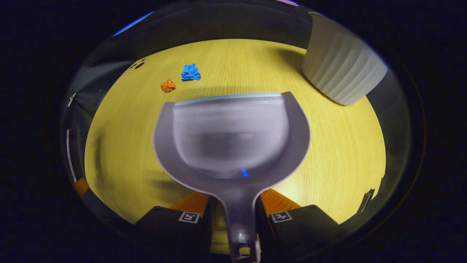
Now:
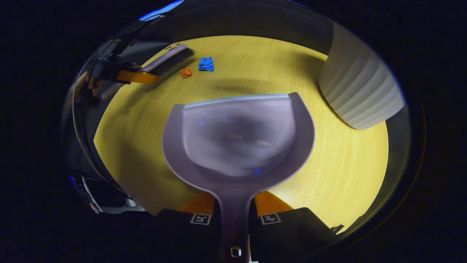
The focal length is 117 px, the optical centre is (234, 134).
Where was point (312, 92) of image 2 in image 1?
[302, 84]
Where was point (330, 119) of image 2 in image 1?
[324, 102]
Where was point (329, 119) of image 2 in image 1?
[323, 103]
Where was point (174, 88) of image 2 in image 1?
[160, 105]
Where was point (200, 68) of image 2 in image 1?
[183, 78]
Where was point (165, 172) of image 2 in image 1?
hidden
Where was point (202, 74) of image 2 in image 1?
[187, 84]
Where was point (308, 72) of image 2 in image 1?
[291, 65]
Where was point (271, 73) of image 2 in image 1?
[260, 72]
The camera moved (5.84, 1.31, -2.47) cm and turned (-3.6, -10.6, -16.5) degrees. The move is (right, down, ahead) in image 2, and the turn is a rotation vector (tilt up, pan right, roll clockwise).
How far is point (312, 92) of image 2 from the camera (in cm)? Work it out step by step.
Match in image 1: (302, 84)
Lens distortion: too large to triangulate
Depth by eye ≈ 19.4 cm
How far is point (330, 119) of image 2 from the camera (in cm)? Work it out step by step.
Match in image 1: (324, 102)
Lens distortion: too large to triangulate
Depth by eye ≈ 17.0 cm
